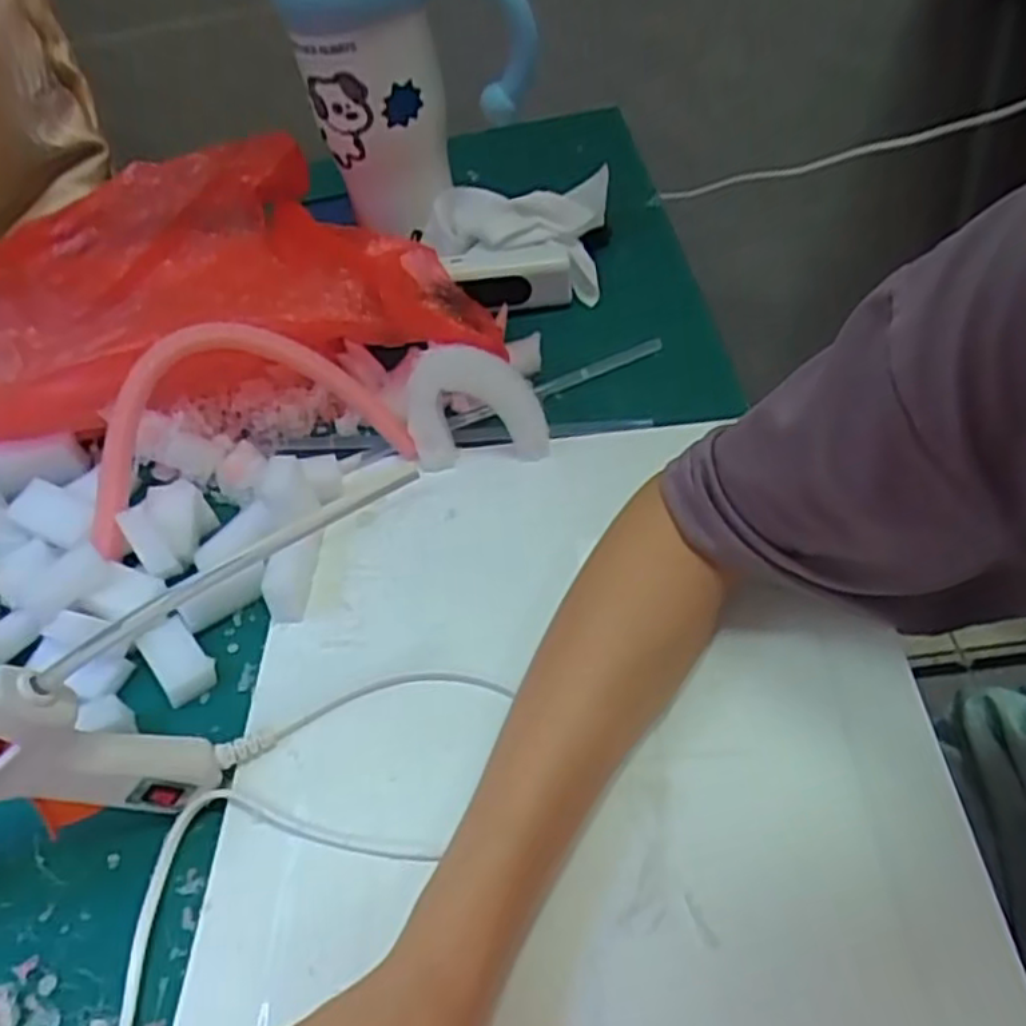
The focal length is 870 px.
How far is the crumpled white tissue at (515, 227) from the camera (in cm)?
63.2
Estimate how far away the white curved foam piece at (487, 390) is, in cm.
48.8
